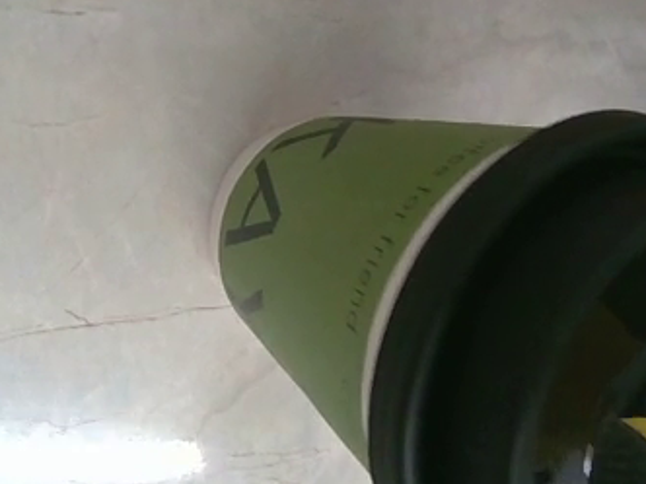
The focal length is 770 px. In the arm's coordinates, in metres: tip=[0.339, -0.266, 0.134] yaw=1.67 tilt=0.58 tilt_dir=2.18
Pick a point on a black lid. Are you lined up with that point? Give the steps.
Black lid: pixel (625, 208)
Going straight down, the gripper lands at: (53, 240)
Offset right in the picture: about 0.057 m
Offset up in the picture: about 0.025 m
Picture right, in the arm's axes = (cos(yaw), sin(yaw)) = (cos(1.67), sin(1.67)) = (-0.099, 0.995)
Picture up, in the arm's axes = (-sin(yaw), cos(yaw)) = (-0.995, -0.099)
Move = offset right * picture right + offset up * picture up = 0.057 * (-0.099, 0.995) + 0.025 * (-0.995, -0.099) = (-0.031, 0.054) m
Target = tip + move = (0.339, -0.266) + (-0.031, 0.054) = (0.308, -0.212) m
Distance to move = sqrt((-0.031)^2 + 0.054^2) = 0.062 m
Lined up (within 0.02 m)? 0.062 >= 0.02, so no
